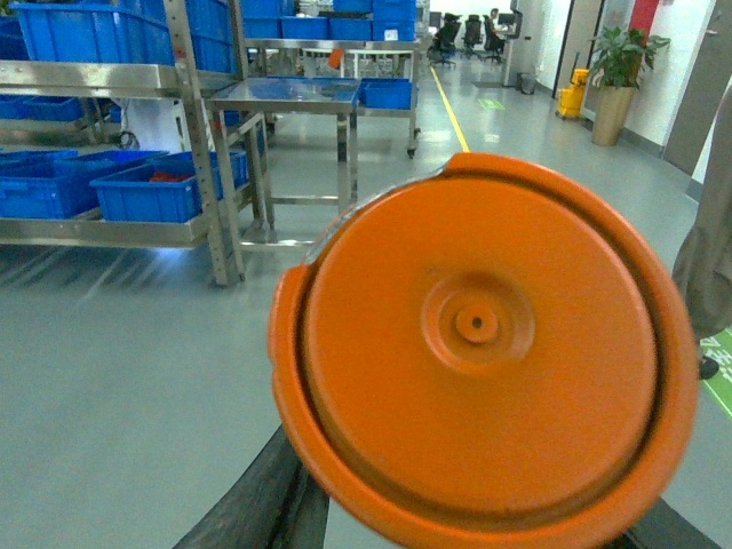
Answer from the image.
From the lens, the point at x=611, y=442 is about 6.6 centimetres away.
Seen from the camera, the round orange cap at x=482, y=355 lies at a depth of 6.8 centimetres.
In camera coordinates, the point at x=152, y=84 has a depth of 144.7 centimetres.
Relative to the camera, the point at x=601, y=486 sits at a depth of 6.5 centimetres.
